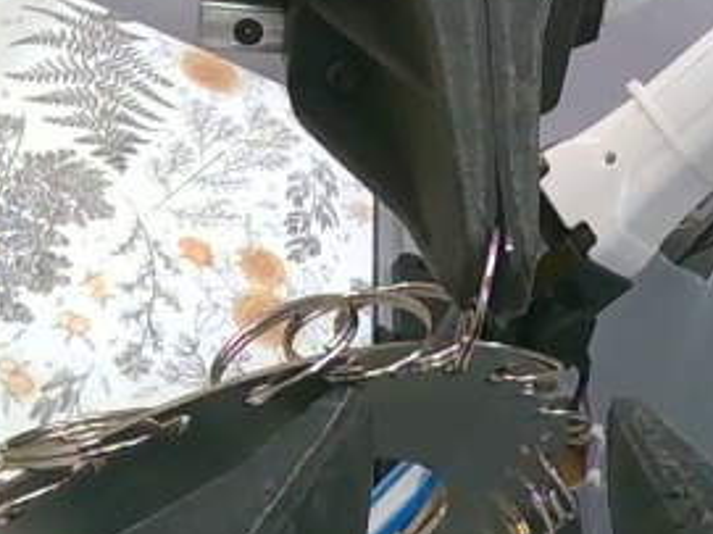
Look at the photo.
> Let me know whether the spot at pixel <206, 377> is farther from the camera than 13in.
yes
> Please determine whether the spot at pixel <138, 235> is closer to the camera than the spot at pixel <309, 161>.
yes
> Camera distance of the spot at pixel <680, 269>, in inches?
roughly 32.9in
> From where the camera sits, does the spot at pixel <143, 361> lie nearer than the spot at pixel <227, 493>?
no
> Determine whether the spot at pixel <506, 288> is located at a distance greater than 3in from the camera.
yes
